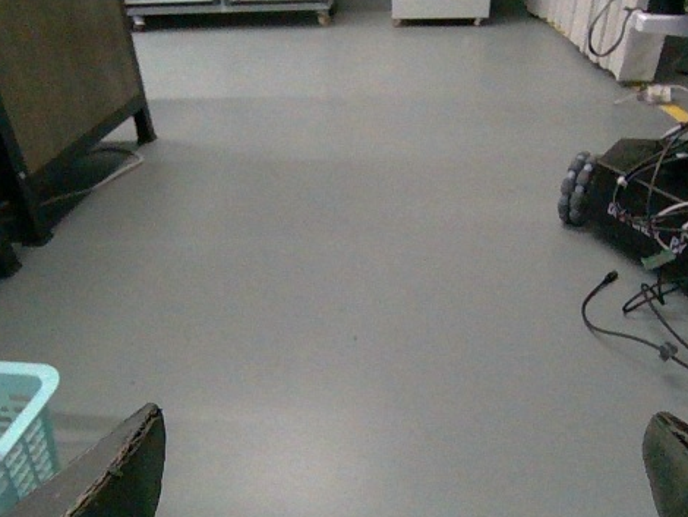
How far away does the spot at pixel (570, 185) sit from the point where this was shot? Roughly is fine.

About 120 cm from the camera.

How far away does the spot at pixel (103, 445) sit from the point where this was shot? Roughly is fine.

About 8 cm from the camera.

How far away does the spot at pixel (612, 192) sit from the point where this was shot? Roughly is fine.

About 108 cm from the camera.

